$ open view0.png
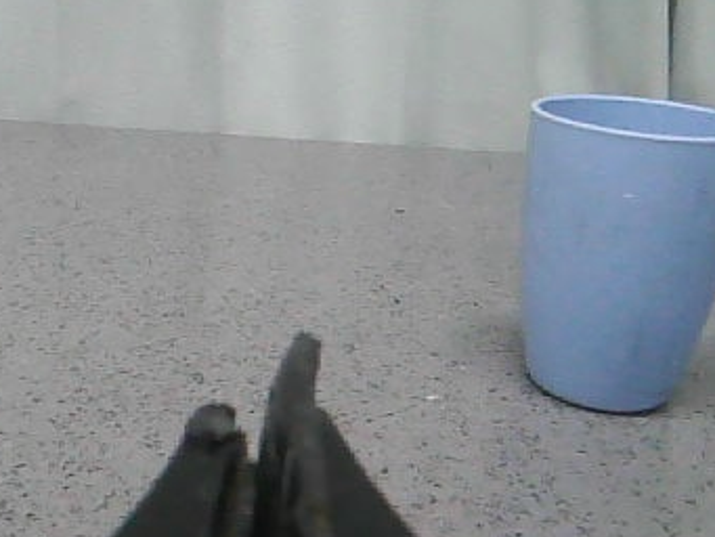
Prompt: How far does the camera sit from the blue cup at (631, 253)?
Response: 0.357 m

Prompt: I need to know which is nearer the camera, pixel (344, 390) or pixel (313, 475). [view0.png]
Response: pixel (313, 475)

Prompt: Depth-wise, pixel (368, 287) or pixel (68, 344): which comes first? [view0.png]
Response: pixel (68, 344)

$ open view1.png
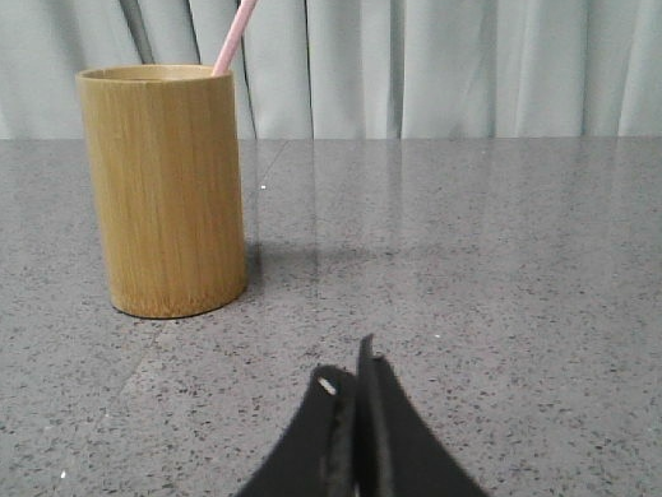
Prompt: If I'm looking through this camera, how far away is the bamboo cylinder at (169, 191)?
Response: 0.325 m

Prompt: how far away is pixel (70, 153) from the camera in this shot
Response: 0.729 m

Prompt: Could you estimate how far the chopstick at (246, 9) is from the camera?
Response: 0.328 m

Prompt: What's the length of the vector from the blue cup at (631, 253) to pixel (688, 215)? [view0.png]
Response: 0.022 m

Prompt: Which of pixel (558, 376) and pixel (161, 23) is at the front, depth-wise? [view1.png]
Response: pixel (558, 376)

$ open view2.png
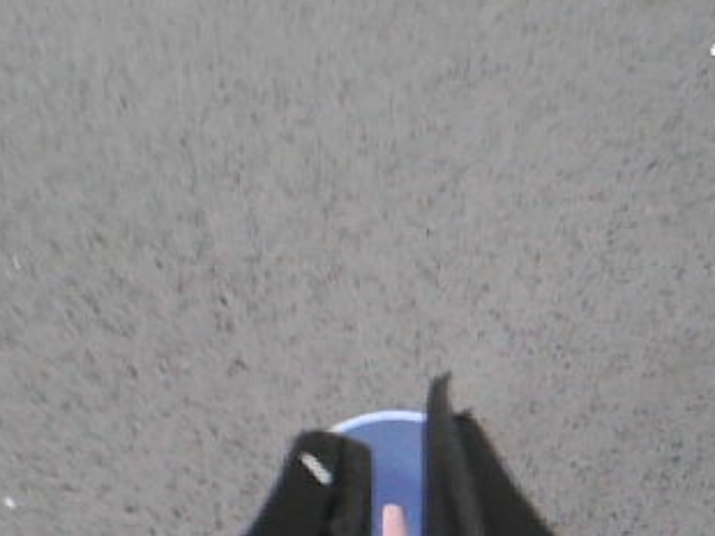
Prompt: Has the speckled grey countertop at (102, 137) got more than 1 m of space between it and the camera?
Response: no

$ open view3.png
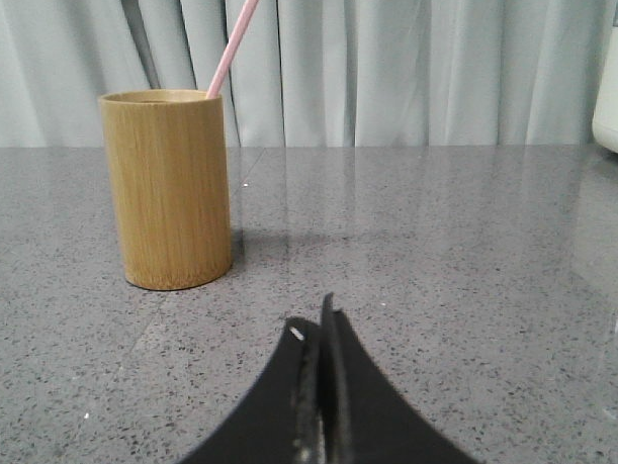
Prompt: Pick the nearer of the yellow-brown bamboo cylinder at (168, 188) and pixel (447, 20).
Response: the yellow-brown bamboo cylinder at (168, 188)

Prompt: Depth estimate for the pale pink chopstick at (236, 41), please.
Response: 0.327 m

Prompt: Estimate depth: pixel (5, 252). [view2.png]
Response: 0.517 m

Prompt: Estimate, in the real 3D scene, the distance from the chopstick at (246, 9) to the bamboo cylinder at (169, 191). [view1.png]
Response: 0.103 m

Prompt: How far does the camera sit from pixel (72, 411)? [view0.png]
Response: 0.348 m

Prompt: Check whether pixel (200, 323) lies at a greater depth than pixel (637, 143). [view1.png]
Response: no

